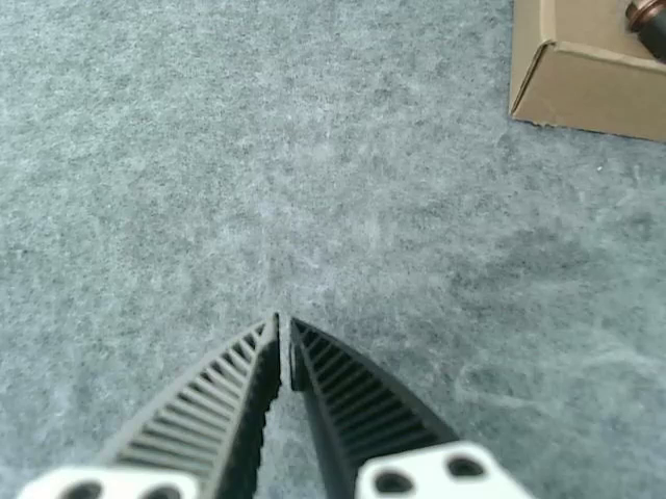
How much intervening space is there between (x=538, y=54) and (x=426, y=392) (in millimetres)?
132

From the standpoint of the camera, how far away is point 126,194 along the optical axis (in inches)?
7.74

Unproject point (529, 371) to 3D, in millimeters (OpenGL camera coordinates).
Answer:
(68, -41, -163)

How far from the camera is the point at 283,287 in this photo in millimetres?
178

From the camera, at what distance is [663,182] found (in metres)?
0.188

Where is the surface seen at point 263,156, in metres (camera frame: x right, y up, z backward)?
(-0.029, 0.041, -0.201)

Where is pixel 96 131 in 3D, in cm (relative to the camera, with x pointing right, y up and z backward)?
(-10.5, 5.4, -21.0)

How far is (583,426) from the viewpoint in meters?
0.155

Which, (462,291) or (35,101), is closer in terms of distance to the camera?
(462,291)

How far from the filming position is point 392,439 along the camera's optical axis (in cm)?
8.2

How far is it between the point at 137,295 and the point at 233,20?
143mm

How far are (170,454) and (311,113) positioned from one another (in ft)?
0.533

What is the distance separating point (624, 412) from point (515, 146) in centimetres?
10.8

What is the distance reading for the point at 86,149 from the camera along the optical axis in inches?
8.13

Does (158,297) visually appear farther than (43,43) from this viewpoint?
No

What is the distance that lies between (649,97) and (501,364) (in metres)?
0.118

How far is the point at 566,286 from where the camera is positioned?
173 mm

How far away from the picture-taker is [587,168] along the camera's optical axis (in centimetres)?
19.1

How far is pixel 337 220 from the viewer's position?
0.188 m

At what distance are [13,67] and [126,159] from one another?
86 millimetres

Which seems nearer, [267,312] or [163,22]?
[267,312]
